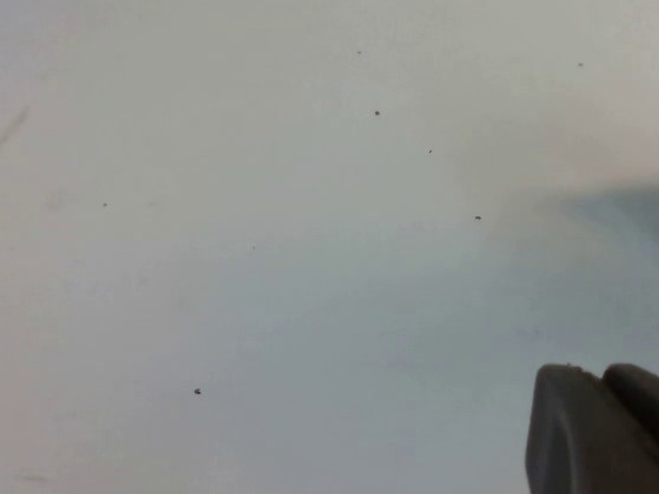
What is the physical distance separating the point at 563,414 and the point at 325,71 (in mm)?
395

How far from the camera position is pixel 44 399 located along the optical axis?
0.313 meters

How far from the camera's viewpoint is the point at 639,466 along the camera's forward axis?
0.080 meters

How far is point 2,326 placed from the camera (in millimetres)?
343

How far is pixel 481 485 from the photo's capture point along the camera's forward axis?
0.266 metres

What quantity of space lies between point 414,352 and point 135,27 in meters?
0.344

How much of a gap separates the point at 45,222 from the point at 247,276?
0.404 feet

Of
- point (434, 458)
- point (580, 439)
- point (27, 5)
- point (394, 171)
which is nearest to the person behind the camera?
point (580, 439)

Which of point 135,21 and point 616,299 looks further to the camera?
point 135,21

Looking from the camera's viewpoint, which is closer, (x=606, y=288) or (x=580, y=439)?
(x=580, y=439)

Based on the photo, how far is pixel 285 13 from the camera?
51.8cm

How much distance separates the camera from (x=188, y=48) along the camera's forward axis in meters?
0.496

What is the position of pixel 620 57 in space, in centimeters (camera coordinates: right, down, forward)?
(17.8, -11.6, 44.5)

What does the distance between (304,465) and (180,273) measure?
127mm

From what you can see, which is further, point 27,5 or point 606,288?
point 27,5

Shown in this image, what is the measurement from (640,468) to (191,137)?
380 mm

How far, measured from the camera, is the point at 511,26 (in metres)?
0.479

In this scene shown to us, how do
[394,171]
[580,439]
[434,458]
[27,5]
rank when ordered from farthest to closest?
[27,5]
[394,171]
[434,458]
[580,439]

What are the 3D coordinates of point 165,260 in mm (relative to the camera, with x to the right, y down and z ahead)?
(-85, 7, 364)

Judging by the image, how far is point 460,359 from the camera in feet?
1.007

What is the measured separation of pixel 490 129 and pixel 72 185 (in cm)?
24.1

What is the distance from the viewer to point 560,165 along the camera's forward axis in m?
0.385

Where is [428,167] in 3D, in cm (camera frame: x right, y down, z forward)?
(5.5, -4.4, 39.3)
